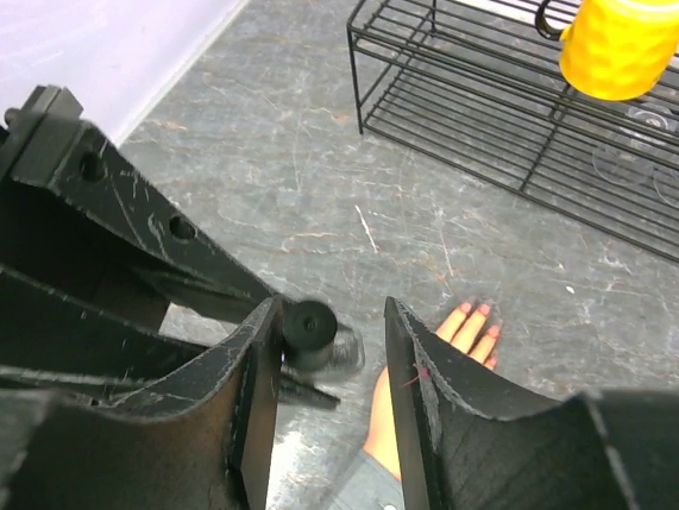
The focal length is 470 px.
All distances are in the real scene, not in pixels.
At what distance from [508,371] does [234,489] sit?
0.434 m

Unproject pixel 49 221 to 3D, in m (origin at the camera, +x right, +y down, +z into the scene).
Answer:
(-0.078, -0.009, 0.125)

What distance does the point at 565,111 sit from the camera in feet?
1.847

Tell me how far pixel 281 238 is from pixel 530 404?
0.501 metres

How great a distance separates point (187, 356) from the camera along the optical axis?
0.142 meters

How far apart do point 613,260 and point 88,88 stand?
71.2cm

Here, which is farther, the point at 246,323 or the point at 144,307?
the point at 144,307

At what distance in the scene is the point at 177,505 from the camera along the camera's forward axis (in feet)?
0.200

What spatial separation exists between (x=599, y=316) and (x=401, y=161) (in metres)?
0.283

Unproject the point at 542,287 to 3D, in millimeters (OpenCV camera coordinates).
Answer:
(217, 34, 495)

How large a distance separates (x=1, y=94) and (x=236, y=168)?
0.958 feet

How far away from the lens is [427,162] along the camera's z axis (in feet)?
1.890

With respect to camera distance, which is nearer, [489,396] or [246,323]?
[489,396]

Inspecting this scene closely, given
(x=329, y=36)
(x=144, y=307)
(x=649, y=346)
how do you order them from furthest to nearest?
(x=329, y=36) → (x=649, y=346) → (x=144, y=307)

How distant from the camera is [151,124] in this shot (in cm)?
66.2

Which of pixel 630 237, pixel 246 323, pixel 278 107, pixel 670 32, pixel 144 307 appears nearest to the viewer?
pixel 246 323

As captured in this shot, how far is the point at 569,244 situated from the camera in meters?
0.511

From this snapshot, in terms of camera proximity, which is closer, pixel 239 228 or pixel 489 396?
pixel 489 396

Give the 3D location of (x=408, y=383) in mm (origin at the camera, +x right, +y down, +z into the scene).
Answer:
(15, 27, 99)

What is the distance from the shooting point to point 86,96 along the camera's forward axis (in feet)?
2.139

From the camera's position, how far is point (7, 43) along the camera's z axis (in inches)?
21.15

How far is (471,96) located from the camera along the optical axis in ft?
1.998

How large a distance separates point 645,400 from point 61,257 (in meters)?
0.141
